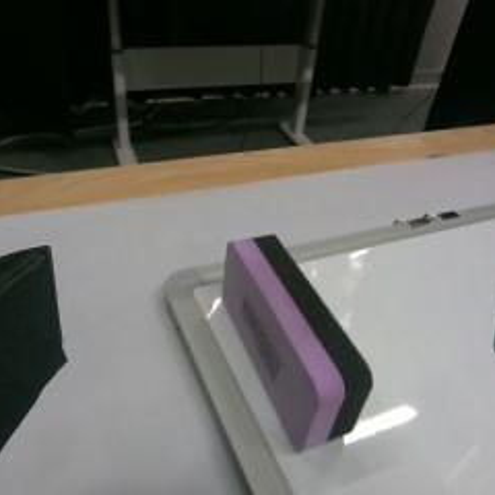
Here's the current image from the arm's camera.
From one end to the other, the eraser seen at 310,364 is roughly 10.7 cm.
